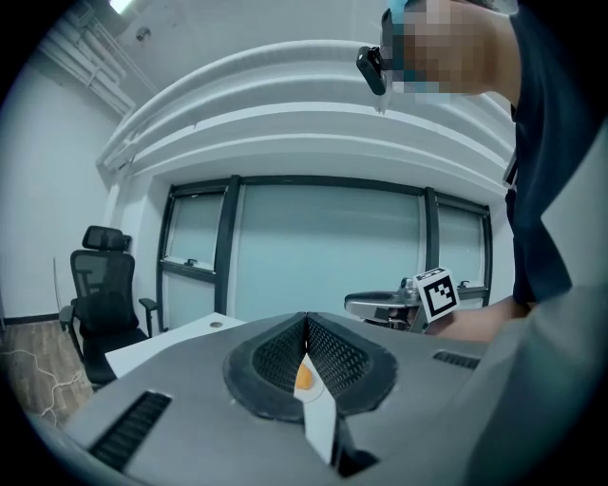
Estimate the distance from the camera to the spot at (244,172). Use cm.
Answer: Its depth is about 110.5 centimetres.
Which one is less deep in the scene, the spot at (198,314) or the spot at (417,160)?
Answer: The nearer one is the spot at (417,160).
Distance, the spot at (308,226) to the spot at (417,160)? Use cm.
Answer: Estimated: 92.9 centimetres.
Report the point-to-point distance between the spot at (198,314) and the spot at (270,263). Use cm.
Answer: 97.5 centimetres or so.
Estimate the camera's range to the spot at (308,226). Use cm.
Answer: Depth: 113.2 centimetres.
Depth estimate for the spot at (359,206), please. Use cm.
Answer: About 110.1 centimetres from the camera.
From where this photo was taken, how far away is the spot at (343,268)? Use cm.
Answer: Somewhere near 106.9 centimetres.
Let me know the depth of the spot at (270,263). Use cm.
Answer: Roughly 113.9 centimetres from the viewpoint.
